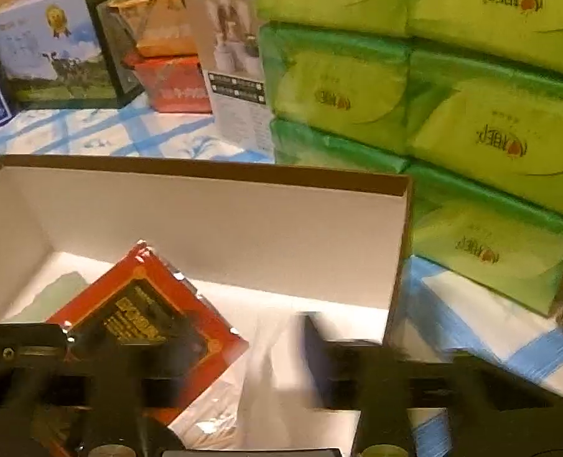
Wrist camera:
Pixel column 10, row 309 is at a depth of 373 mm.
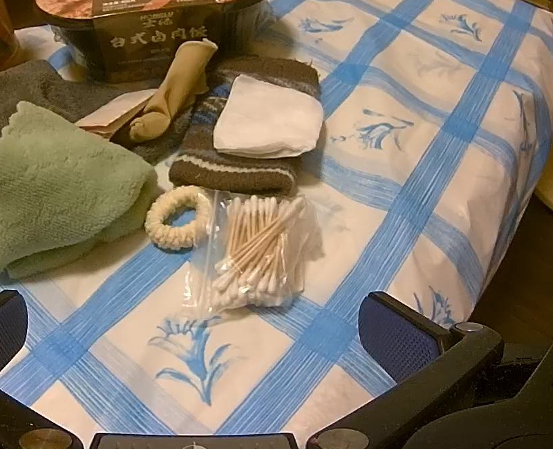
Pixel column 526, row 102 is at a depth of 435 mm.
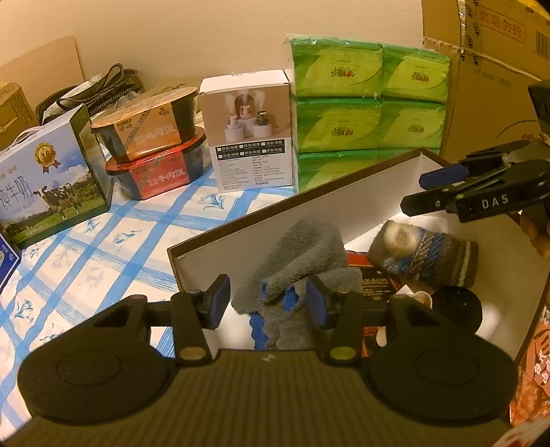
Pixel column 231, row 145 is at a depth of 392 mm.
